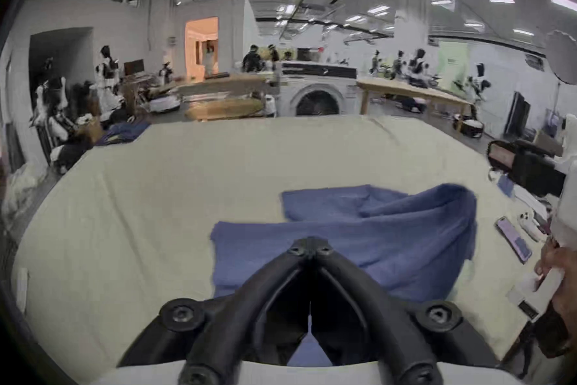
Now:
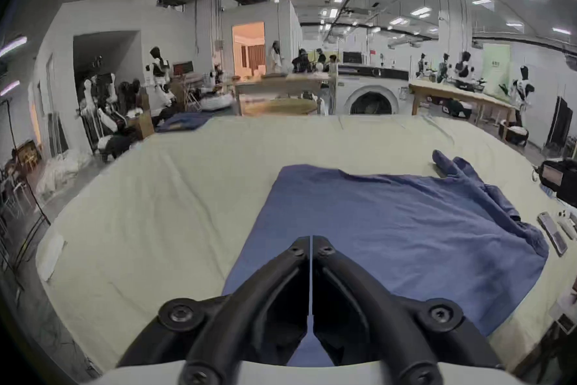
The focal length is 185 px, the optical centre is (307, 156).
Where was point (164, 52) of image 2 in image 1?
[114, 51]
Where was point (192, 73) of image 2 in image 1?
[142, 72]
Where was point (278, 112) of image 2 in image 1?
[222, 114]
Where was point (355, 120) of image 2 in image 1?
[298, 123]
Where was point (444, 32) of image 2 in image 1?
[400, 30]
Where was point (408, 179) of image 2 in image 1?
[341, 193]
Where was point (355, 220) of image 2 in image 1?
[275, 247]
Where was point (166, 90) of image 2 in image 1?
[116, 92]
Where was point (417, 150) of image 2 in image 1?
[357, 156]
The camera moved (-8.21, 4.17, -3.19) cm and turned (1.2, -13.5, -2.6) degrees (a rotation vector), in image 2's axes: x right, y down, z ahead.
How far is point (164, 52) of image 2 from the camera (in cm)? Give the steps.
Same point in image 1: (114, 51)
Lens distortion: too large to triangulate
Estimated depth ≈ 342.7 cm
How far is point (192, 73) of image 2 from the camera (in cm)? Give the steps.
Same point in image 1: (142, 72)
Lens distortion: too large to triangulate
Estimated depth ≈ 438.8 cm
